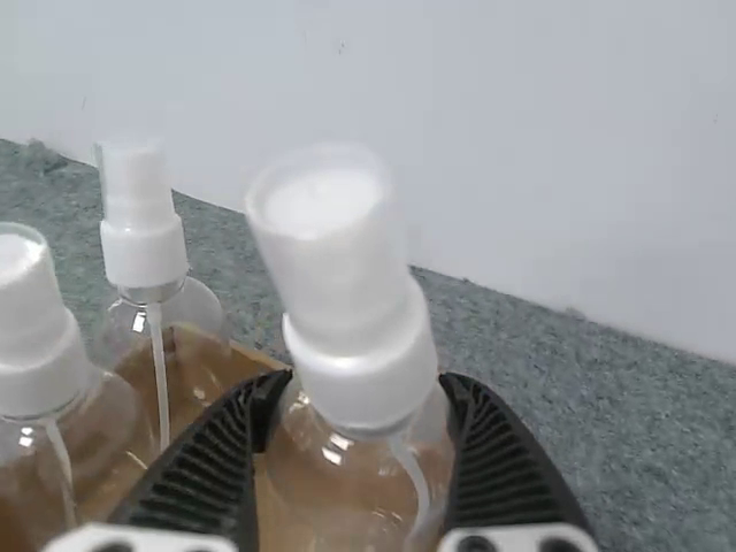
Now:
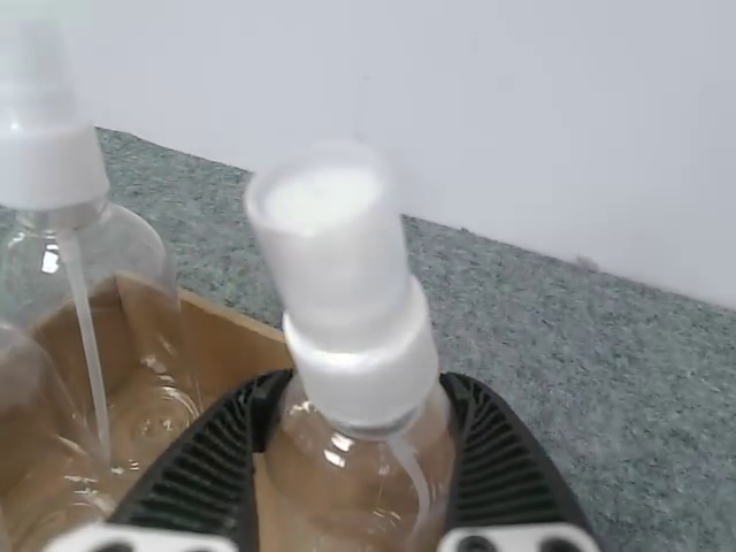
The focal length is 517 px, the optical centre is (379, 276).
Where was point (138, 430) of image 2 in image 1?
hidden
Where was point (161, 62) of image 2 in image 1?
[201, 131]
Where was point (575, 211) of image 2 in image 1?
[564, 266]
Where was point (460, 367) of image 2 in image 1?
hidden
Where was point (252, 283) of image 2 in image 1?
[278, 328]
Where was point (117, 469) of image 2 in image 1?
hidden
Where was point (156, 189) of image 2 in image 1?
[193, 240]
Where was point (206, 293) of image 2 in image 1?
[239, 336]
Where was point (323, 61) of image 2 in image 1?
[344, 135]
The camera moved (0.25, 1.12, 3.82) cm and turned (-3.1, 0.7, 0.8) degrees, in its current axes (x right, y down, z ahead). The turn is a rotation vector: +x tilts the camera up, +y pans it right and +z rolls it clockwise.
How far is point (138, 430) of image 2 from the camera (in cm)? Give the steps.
Match in image 1: hidden, so can't triangulate
Depth ≈ 19.9 cm
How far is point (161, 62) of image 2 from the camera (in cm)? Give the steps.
Match in image 1: (201, 131)
Lens distortion: small
With the camera's turn undone = (201, 131) rotated by (3.1, -0.7, -0.8) degrees = (189, 102)
Disparity in y = 102 - 62 = 40 px
Pixels from centre = 102 - 276 = -174 px
Depth = (focal length · move down - pixels from centre · move ahead) / disparity = (517 · 1.12 - (-174) · 3.82) / 40 = (579.04 - (-664.68)) / 40 = 1243.72 / 40 = 31.1 cm
